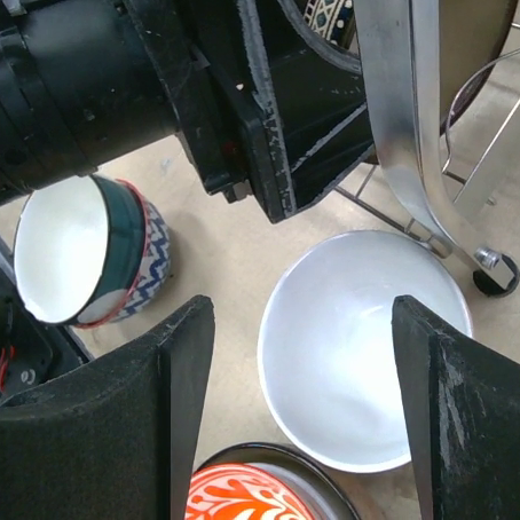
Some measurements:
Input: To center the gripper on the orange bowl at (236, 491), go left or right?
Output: Left.
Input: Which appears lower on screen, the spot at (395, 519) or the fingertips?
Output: The spot at (395, 519).
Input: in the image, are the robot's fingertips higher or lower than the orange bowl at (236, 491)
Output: Higher.
